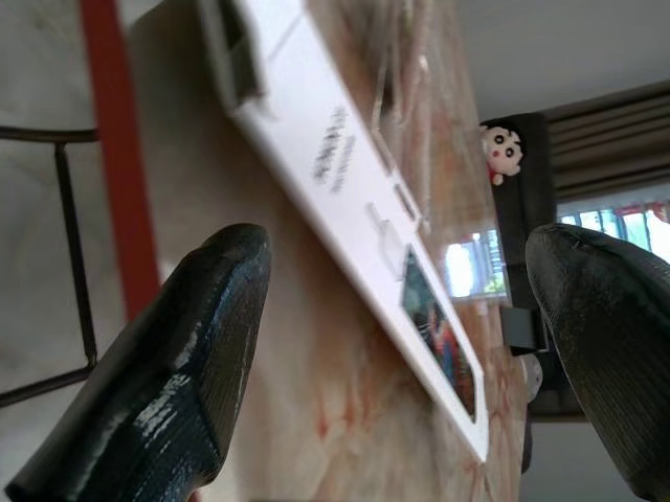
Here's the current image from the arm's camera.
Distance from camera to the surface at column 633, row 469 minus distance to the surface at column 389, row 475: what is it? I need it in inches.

-6 in

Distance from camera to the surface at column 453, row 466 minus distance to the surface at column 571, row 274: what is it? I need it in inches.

10 in

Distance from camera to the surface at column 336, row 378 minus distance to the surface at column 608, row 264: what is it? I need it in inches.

4 in

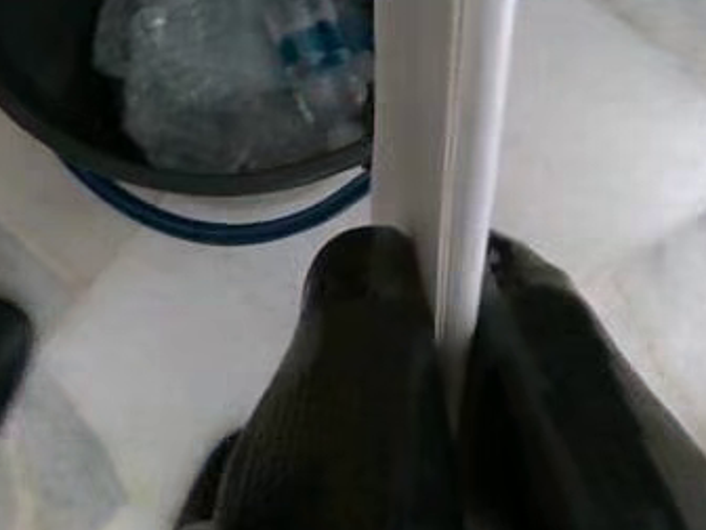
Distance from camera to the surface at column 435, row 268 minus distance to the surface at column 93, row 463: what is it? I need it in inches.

-23 in

